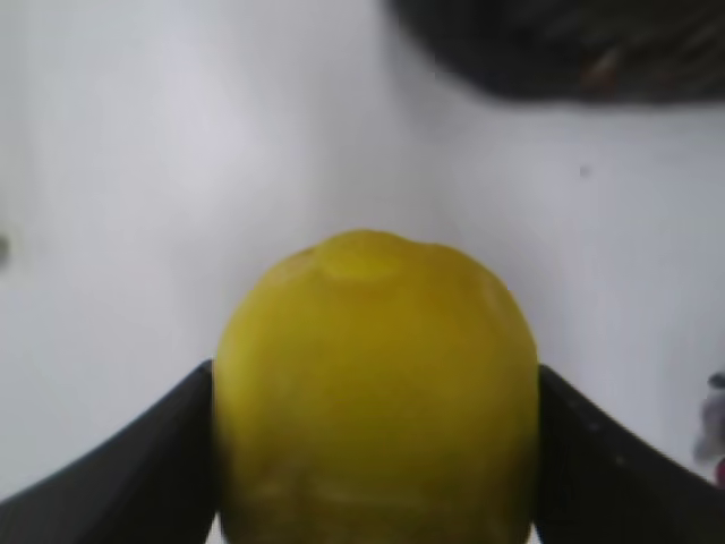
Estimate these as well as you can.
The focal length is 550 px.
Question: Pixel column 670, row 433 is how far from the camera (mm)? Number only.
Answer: 270

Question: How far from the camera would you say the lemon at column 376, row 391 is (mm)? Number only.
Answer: 82

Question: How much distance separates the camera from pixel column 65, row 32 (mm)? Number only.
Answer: 210

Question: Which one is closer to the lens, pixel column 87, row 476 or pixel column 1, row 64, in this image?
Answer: pixel column 87, row 476

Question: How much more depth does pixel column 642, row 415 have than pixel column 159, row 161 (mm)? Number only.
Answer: 46

